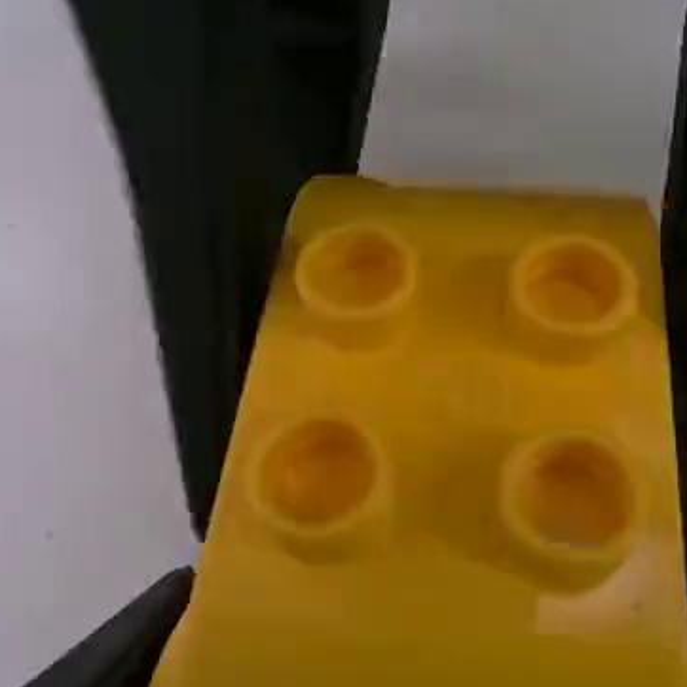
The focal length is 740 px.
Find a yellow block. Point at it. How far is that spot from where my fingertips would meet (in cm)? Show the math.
Where the fingertips would meet: pixel (437, 606), depth ≈ 9.5 cm
Yellow block: pixel (441, 596), depth ≈ 5.0 cm
Forward = object depth - fingertip depth = 5.0 - 9.5 = -4.5 cm
Right of the fingertips ≈ 0.0 cm
Down from the fingertips ≈ -1.7 cm
Straight-line distance = √(forward² + right² + down²) = √((-4.5)² + 0.0² + (-1.7)²) = 4.8 cm
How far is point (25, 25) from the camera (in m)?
0.169
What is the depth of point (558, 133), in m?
0.150
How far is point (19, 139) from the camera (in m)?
0.151
